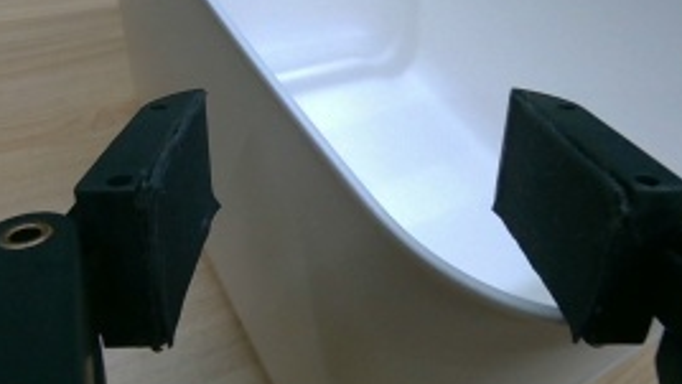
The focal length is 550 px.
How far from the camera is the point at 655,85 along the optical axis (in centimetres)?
23.9

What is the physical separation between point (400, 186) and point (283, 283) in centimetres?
14.0

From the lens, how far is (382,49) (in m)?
0.35

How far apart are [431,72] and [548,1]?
0.09 meters

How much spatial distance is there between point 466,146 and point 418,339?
22.8cm

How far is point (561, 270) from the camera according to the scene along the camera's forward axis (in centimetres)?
8.9

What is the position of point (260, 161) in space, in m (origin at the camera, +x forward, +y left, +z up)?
(0.138, 0.020, 0.008)

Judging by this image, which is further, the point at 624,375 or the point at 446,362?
the point at 624,375

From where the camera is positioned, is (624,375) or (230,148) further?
(624,375)

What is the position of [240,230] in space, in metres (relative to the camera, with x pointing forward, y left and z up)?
(0.180, 0.033, -0.012)

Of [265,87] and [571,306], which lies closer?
[571,306]

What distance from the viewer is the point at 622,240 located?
0.250 ft

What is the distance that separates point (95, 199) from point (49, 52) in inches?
11.21

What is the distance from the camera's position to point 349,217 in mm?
98

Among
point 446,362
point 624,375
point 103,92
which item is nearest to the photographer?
point 446,362

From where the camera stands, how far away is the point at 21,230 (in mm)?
71

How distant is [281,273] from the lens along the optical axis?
0.16 meters

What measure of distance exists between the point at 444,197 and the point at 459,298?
20.3 cm

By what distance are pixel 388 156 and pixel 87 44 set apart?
19.1 centimetres

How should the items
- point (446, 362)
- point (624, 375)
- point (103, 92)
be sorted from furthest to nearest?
point (103, 92), point (624, 375), point (446, 362)

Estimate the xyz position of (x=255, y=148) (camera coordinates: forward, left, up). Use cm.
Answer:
(13.7, 2.1, 1.1)

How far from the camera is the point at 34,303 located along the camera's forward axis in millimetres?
60

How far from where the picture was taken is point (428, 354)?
10.0 cm
